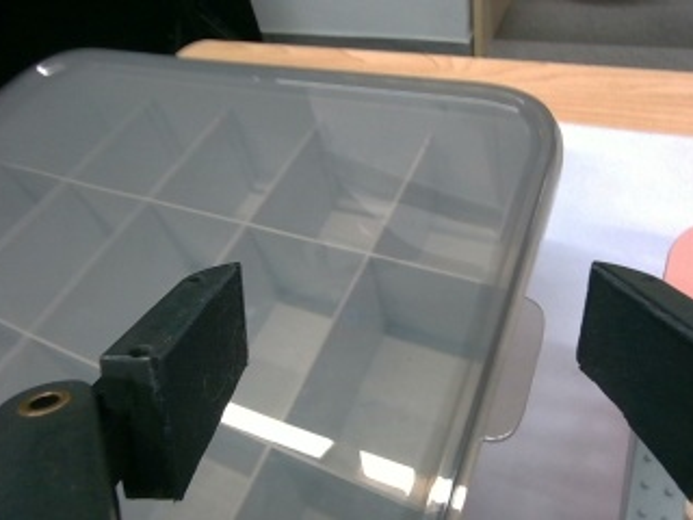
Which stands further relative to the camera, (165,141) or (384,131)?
(165,141)

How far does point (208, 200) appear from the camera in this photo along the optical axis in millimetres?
231

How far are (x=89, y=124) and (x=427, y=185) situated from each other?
21.1 cm

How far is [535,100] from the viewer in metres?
0.184

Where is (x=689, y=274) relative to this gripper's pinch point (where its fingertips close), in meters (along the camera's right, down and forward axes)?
(0.080, -0.003, 0.012)

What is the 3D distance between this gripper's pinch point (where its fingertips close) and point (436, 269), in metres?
0.070

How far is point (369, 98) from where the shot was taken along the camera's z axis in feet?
0.743

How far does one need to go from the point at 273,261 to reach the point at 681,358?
176mm

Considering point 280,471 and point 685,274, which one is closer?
point 685,274

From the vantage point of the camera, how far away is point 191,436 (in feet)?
0.239

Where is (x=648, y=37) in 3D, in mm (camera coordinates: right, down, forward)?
(842, -619, 1254)

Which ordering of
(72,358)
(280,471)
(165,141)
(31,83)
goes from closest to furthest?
1. (280,471)
2. (72,358)
3. (165,141)
4. (31,83)

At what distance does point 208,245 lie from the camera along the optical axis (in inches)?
8.43

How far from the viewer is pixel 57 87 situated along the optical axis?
0.302 m

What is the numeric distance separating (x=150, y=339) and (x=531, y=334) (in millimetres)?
182

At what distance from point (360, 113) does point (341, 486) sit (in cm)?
16.9

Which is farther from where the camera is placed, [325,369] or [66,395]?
[325,369]

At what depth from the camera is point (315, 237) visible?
0.202 meters

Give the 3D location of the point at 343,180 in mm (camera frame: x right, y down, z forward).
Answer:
(-1, -37, 222)

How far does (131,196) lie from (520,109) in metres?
0.192

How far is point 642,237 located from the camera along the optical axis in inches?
9.00

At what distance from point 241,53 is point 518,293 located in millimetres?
429

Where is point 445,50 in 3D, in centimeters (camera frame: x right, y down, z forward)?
(29.3, -62.0, 137.6)

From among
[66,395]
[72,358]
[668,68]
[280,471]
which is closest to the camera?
[66,395]

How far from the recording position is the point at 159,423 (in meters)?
0.066

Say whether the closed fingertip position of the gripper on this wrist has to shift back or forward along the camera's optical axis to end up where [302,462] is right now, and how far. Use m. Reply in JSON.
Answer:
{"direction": "forward", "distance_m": 0.038}

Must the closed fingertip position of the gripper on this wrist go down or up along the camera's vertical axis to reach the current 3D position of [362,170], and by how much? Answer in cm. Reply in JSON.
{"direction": "up", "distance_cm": 4.9}
